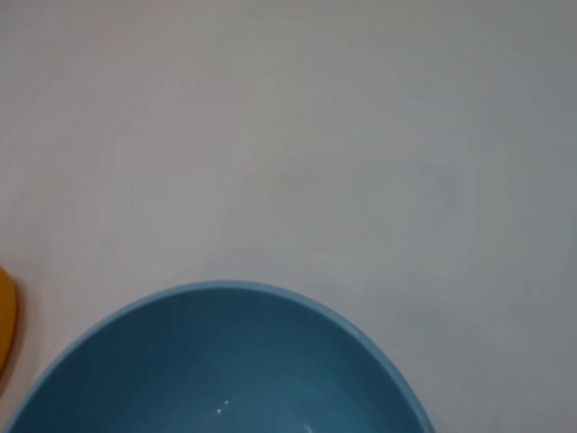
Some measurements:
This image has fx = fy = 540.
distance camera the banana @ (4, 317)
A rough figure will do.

13 in

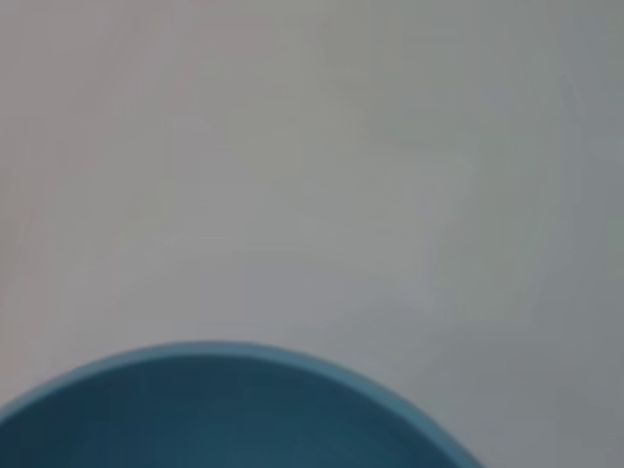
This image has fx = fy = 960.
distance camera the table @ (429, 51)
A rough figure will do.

12 in

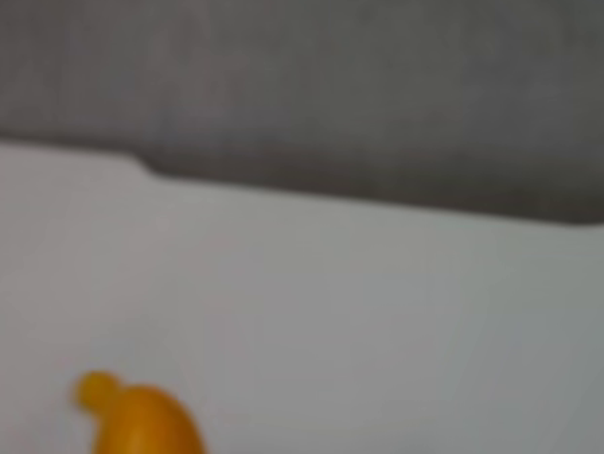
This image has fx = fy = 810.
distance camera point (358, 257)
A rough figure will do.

20 in

